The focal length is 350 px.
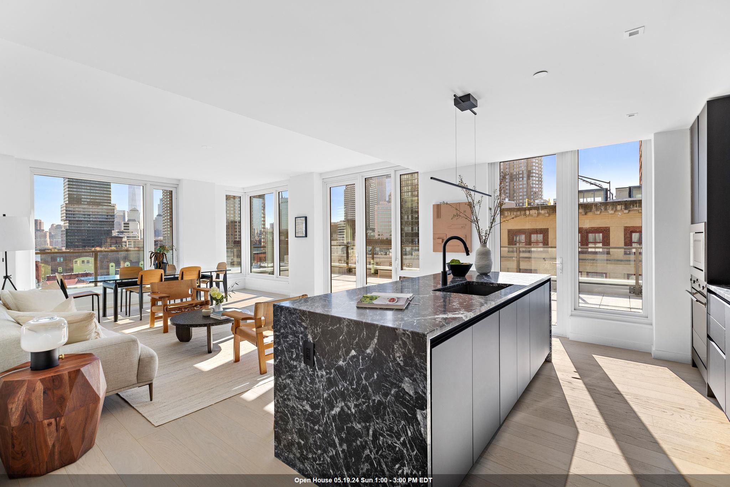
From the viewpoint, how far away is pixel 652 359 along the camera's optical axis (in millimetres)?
3818

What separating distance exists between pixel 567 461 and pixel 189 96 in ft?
11.9

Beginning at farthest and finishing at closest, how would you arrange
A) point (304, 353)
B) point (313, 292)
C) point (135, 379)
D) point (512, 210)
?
point (313, 292) → point (512, 210) → point (135, 379) → point (304, 353)

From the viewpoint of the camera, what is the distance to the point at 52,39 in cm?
196

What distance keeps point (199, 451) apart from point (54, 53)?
102 inches

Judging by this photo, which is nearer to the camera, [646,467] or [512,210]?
[646,467]

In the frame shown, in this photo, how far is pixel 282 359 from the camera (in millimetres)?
1994

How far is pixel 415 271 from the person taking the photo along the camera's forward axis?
617 centimetres

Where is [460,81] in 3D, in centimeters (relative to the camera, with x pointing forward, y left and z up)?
(259, -71, 121)

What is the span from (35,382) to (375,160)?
5.26m

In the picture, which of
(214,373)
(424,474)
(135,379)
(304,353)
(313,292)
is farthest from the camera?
(313,292)

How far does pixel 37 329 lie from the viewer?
193cm

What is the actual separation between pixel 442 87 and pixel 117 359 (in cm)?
318

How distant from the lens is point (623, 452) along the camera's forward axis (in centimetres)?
216

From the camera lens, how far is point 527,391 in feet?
9.88

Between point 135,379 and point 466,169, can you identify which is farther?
point 466,169

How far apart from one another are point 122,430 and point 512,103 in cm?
392

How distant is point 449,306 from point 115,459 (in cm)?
220

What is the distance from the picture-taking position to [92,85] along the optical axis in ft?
10.1

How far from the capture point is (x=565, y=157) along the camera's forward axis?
465cm

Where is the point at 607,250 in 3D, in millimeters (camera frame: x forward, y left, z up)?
(4453, -3108, -85)

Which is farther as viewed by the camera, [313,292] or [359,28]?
[313,292]

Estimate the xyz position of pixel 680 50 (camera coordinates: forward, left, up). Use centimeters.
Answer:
(216, -196, 120)
